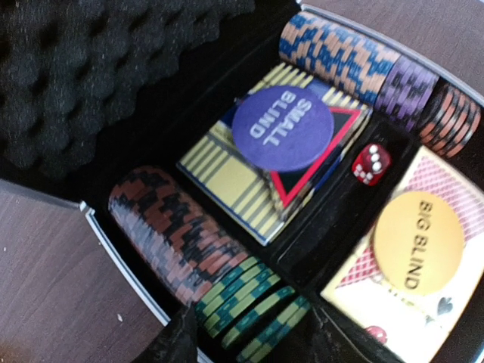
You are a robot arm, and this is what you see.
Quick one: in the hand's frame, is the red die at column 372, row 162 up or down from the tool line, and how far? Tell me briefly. You'd move 5.0 cm up.
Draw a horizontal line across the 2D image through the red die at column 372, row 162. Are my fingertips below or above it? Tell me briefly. In the 2D image, the fingertips are below the red die at column 372, row 162.
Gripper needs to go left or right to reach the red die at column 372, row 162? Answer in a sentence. The lateral correction needed for the red die at column 372, row 162 is to the right.
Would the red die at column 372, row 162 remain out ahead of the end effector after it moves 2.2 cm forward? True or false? true
